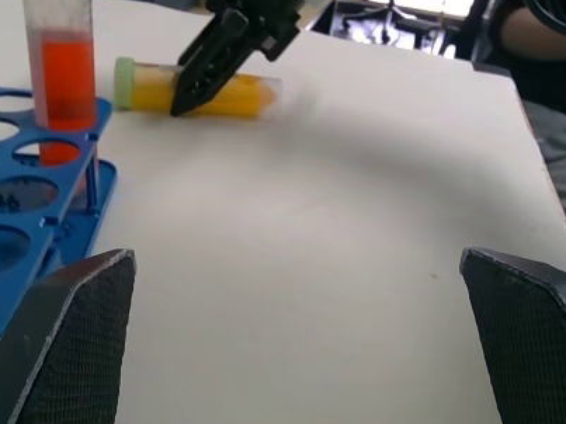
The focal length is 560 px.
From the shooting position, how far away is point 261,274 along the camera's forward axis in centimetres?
25.7

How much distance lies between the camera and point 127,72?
374 mm

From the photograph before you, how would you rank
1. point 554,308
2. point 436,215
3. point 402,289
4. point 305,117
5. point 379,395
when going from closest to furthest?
point 554,308, point 379,395, point 402,289, point 436,215, point 305,117

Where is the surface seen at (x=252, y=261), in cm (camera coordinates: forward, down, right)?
(26.5, 2.4, -1.5)

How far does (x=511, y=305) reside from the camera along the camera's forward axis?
0.286 ft

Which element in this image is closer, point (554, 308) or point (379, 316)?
point (554, 308)

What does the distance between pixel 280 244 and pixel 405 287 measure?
2.50 inches

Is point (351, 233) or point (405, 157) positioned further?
point (405, 157)

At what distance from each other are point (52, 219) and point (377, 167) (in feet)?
0.761

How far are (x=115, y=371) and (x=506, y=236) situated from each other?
0.275 m

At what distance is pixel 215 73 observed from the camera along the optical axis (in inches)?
14.37

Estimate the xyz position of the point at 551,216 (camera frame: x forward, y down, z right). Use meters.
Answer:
(0.344, 0.003, 0.162)

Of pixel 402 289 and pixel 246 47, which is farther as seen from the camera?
pixel 246 47

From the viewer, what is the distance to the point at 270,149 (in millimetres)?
369

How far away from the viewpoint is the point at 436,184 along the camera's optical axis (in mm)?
358

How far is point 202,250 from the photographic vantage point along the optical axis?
0.878 feet

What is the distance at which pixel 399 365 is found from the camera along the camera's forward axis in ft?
0.721

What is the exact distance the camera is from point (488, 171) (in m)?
0.385

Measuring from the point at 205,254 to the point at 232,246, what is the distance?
0.59 inches

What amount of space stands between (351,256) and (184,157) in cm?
12.7

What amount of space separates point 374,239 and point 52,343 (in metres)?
0.242

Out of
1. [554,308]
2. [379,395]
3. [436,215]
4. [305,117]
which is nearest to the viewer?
[554,308]

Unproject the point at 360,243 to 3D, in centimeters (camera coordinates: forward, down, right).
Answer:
(29.0, 1.6, 4.0)
